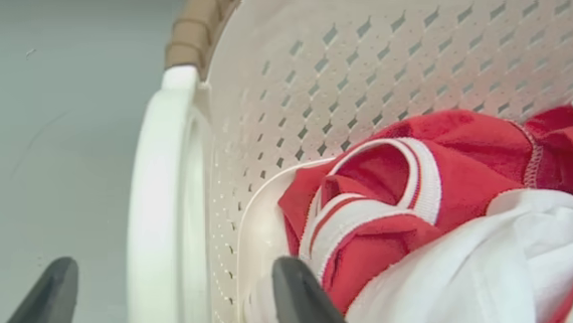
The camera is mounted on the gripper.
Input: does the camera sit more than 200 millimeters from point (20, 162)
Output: Yes
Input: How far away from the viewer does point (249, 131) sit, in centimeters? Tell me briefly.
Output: Point (249, 131) has a depth from the camera of 19.5 centimeters.
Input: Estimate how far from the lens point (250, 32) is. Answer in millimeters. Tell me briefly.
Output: From the viewpoint of this photo, point (250, 32) is 153 millimeters away.
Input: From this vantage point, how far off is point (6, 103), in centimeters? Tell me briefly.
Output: In camera coordinates, point (6, 103) has a depth of 25.1 centimeters.
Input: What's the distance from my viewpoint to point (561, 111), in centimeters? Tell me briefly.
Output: Point (561, 111) is at a depth of 25.9 centimeters.
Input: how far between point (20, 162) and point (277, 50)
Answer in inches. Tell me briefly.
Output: Measured point to point, point (20, 162) and point (277, 50) are 6.1 inches apart.
